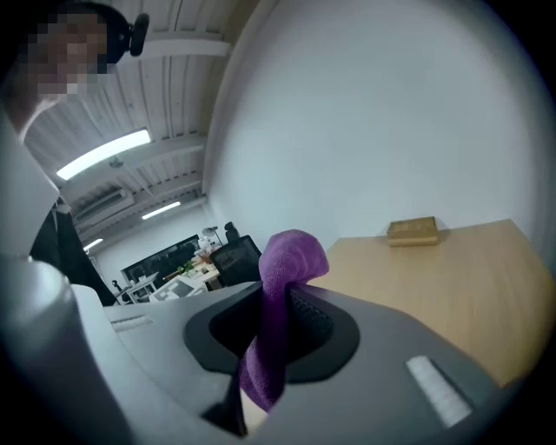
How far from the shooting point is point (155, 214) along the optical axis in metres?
2.883

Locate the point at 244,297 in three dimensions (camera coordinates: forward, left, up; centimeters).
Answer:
(7.8, 2.2, -5.3)

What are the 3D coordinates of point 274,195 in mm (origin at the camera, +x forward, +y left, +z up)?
(1207, 24, 207)

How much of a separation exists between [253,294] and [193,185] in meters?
4.066

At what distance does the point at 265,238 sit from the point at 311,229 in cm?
85.3

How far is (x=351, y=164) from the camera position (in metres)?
0.603

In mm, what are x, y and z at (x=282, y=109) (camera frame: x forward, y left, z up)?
(734, -35, 732)

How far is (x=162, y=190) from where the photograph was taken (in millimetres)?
2552

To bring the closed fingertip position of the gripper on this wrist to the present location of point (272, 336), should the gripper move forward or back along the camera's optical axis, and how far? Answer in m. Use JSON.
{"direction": "back", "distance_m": 0.019}

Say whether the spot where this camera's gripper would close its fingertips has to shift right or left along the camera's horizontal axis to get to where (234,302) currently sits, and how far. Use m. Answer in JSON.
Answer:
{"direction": "left", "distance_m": 0.020}

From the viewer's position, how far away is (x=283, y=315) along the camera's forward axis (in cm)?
9.0

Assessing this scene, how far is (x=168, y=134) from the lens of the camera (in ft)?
4.736

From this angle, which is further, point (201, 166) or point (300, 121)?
point (201, 166)

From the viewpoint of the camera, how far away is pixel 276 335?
0.087 metres

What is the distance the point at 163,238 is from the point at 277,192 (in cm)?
393.3

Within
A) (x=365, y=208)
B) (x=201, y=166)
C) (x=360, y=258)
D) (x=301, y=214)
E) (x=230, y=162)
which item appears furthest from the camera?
(x=201, y=166)

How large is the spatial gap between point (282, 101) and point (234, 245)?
1.279m

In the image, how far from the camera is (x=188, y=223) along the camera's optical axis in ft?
11.774

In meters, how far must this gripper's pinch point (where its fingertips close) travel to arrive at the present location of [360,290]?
0.463

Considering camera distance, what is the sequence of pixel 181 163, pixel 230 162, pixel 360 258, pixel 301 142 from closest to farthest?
pixel 360 258
pixel 301 142
pixel 230 162
pixel 181 163

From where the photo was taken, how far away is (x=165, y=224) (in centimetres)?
320.1

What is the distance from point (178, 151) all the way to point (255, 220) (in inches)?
68.02

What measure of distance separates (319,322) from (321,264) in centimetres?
5.4

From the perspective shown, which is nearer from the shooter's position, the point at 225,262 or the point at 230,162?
the point at 225,262

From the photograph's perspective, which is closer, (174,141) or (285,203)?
(285,203)

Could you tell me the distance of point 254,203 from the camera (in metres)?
1.558

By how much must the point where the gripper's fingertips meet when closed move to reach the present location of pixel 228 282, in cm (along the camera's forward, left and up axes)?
(102.2, 45.0, -54.8)
